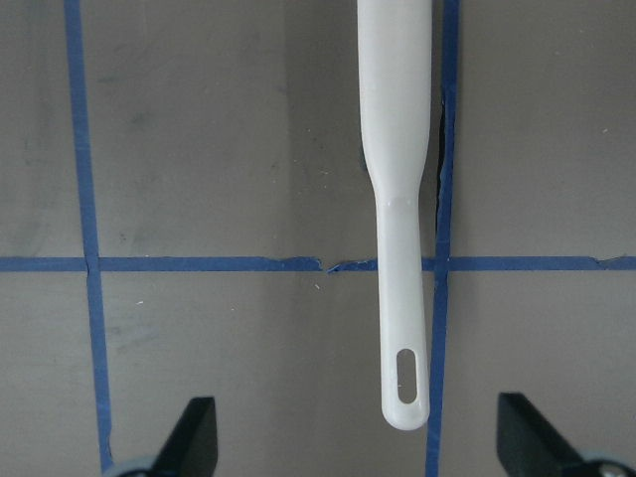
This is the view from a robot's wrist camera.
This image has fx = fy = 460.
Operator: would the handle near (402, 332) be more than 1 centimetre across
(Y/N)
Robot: Y
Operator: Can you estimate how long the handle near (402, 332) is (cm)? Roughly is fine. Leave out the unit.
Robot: 12
